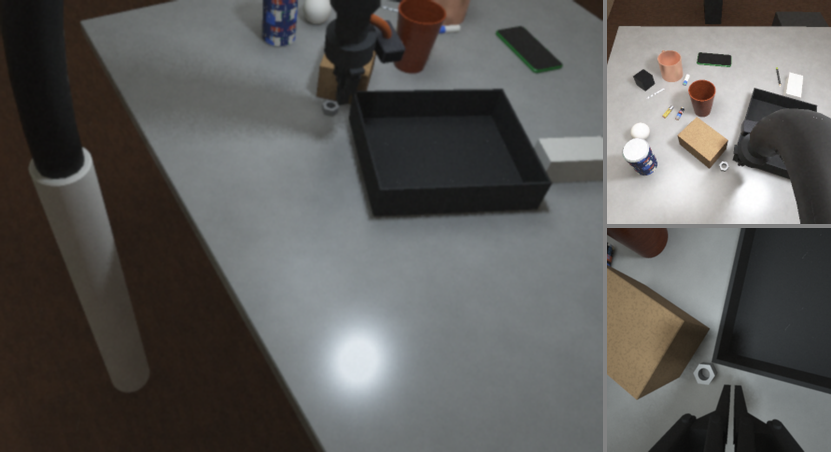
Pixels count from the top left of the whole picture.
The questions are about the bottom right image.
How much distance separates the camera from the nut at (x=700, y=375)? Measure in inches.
6.5 inches
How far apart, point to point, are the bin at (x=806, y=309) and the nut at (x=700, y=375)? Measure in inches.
6.3 inches
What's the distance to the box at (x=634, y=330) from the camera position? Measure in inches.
4.6 inches
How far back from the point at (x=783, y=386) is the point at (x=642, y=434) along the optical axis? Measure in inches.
2.2 inches
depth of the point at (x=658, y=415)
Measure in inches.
7.5 inches
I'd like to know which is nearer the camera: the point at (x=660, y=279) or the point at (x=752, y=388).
the point at (x=752, y=388)
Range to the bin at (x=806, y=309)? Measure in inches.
5.2 inches
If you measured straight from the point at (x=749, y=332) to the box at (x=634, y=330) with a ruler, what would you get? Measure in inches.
4.8 inches
